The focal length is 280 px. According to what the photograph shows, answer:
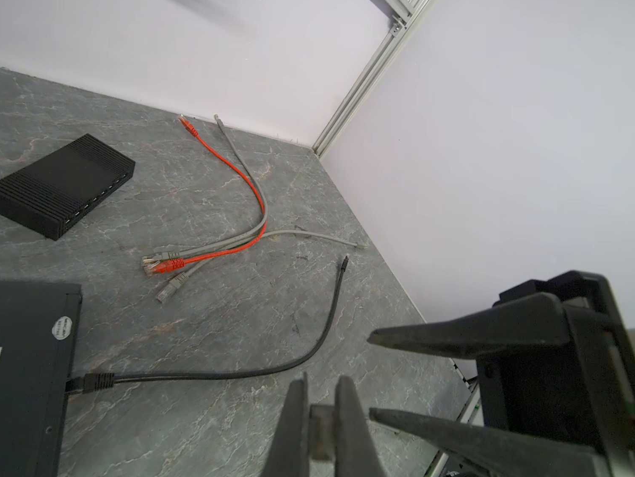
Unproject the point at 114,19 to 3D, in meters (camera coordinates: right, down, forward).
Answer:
(-0.315, -0.316, 0.435)

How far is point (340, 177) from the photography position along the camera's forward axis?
878mm

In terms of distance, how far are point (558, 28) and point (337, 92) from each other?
47.9 centimetres

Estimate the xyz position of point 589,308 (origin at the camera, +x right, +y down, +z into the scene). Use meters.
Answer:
(0.122, 0.029, 0.130)

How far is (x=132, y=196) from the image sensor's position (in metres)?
0.394

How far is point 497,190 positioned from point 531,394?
0.587 m

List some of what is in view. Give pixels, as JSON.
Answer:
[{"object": "grey plug", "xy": [321, 428]}, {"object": "black cable", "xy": [211, 374]}]

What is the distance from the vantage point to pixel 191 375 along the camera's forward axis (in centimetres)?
30.3

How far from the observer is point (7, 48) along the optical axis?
393 millimetres

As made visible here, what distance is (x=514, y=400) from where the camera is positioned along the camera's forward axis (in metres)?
0.146

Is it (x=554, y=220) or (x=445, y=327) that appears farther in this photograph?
(x=554, y=220)

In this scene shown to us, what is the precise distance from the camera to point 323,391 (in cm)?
39.1

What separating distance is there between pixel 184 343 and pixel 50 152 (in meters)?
0.291

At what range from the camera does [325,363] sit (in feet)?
1.384

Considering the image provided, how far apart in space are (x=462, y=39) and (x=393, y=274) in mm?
529

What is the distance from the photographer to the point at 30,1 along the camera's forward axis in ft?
1.235

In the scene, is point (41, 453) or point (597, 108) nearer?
point (41, 453)

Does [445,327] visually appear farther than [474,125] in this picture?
No
